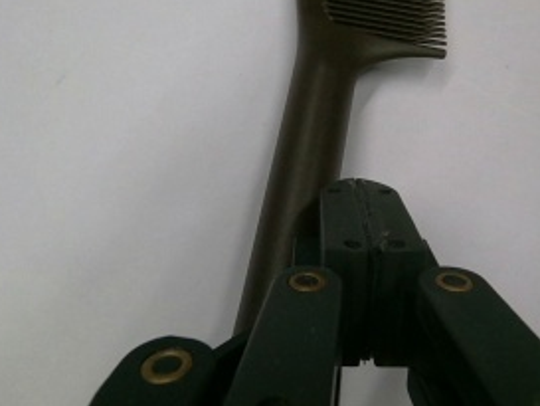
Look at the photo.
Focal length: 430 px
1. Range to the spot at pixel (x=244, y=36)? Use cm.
Looks like 14.6 centimeters.
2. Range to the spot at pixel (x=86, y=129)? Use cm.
Looks like 14.0 centimeters.
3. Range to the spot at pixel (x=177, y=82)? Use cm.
Looks like 14.3 centimeters.
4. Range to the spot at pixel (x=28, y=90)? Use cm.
Looks like 14.7 centimeters.
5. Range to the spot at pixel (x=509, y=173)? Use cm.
Looks like 12.1 centimeters.
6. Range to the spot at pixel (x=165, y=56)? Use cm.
Looks like 14.6 centimeters.
